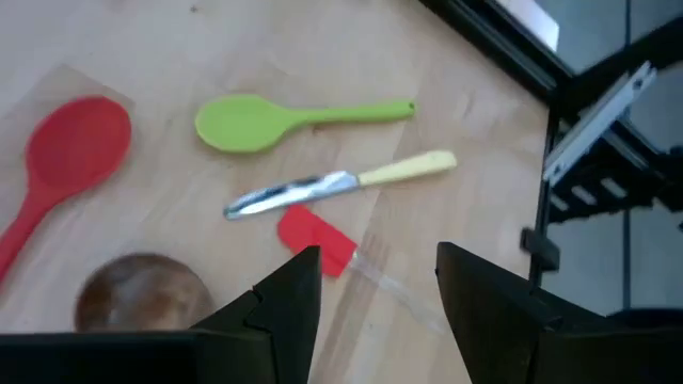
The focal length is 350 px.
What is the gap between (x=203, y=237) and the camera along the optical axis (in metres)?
0.223

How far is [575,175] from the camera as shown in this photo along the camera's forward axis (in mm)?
514

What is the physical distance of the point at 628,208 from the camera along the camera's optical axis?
1.717 feet

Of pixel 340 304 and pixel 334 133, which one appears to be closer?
pixel 340 304

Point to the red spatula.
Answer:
(318, 240)

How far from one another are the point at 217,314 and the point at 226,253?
171mm

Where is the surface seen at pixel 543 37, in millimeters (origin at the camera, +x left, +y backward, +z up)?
(-277, -474, 219)

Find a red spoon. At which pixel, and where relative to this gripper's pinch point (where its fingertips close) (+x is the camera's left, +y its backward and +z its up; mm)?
(59,160), offset (169, -81, 39)

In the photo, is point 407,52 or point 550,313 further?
point 407,52

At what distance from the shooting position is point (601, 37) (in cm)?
249.4

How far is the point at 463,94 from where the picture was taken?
37.6 centimetres

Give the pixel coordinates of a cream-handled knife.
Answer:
(340, 184)

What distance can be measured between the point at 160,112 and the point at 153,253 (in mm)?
95

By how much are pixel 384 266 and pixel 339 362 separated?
0.078 meters

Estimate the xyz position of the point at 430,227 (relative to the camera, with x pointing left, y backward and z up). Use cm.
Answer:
(-7.6, -30.6, -2.8)

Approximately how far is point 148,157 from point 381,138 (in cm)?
18.4

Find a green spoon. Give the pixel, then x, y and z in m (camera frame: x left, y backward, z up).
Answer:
(288, 117), at (0.042, -0.261, 0.059)

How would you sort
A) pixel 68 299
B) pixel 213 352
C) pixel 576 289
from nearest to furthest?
1. pixel 213 352
2. pixel 68 299
3. pixel 576 289

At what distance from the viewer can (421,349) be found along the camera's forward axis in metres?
0.268

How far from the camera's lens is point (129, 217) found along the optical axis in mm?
208

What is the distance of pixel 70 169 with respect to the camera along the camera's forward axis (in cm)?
19.1
